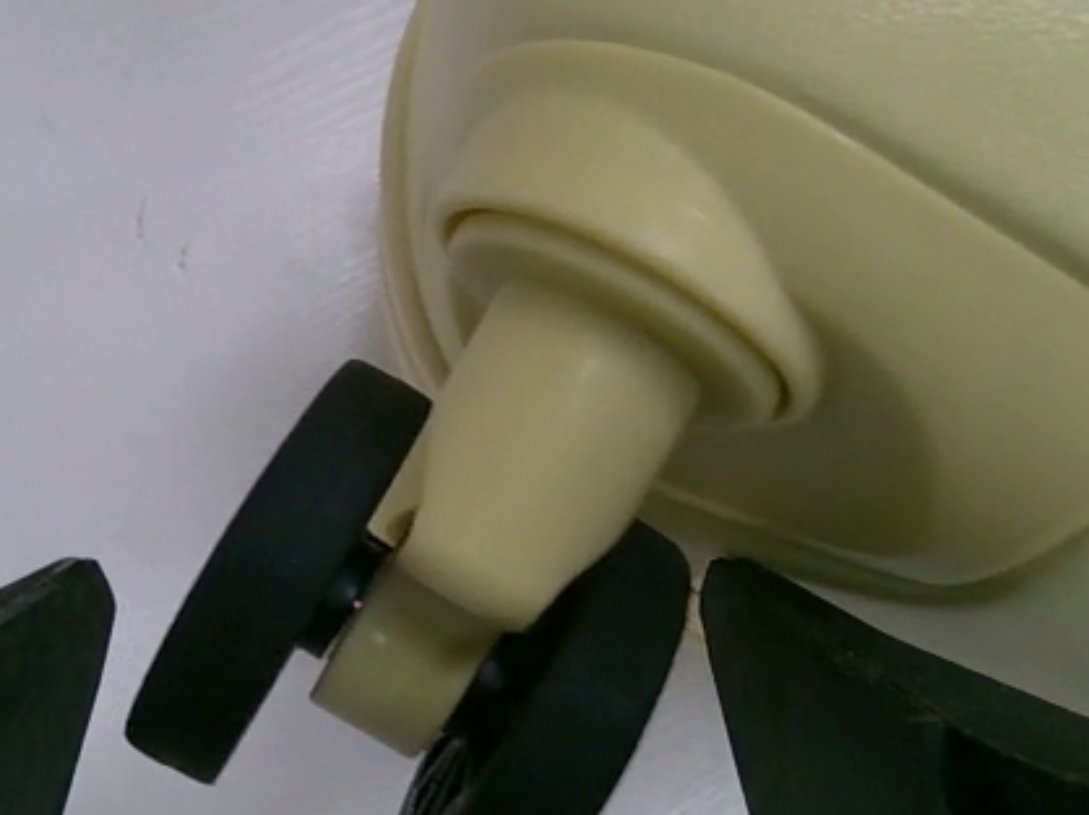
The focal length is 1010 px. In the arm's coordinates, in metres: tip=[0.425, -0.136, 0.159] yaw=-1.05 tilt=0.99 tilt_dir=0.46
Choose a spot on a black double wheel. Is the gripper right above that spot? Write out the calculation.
Black double wheel: at (498, 725)
Spot straight below the gripper: (388, 577)
Gap right in the picture ≈ 0.011 m
Gap up in the picture ≈ -0.017 m
Picture right, in the arm's axes = (cos(yaw), sin(yaw)) = (cos(-1.05), sin(-1.05)) = (0.498, -0.867)
Picture up, in the arm's axes = (-sin(yaw), cos(yaw)) = (0.867, 0.498)
Move = gap right × picture right + gap up × picture up = 0.011 × (0.498, -0.867) + (-0.017) × (0.867, 0.498) = (-0.009, -0.018) m
Goal = tip + move = (0.425, -0.136) + (-0.009, -0.018) = (0.416, -0.154) m
Length of the move = √((-0.009)² + (-0.018)²) = 0.02012 m
Lined up (within 0.02 m)? 0.02012 ≥ 0.02, so no
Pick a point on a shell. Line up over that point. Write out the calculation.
Shell: at (907, 141)
Spot straight below the gripper: (388, 577)
Gap right in the picture ≈ 0.043 m
Gap up in the picture ≈ 0.039 m
Picture right, in the arm's axes = (cos(yaw), sin(yaw)) = (cos(-1.05), sin(-1.05)) = (0.498, -0.867)
Picture up, in the arm's axes = (-sin(yaw), cos(yaw)) = (0.867, 0.498)
Move = gap right × picture right + gap up × picture up = 0.043 × (0.498, -0.867) + 0.039 × (0.867, 0.498) = (0.055, -0.018) m
Goal = tip + move = (0.425, -0.136) + (0.055, -0.018) = (0.480, -0.154) m
Length of the move = √(0.055² + (-0.018)²) = 0.058 m
Lined up before the move (within 0.02 m)? 0.058 ≥ 0.02, so no
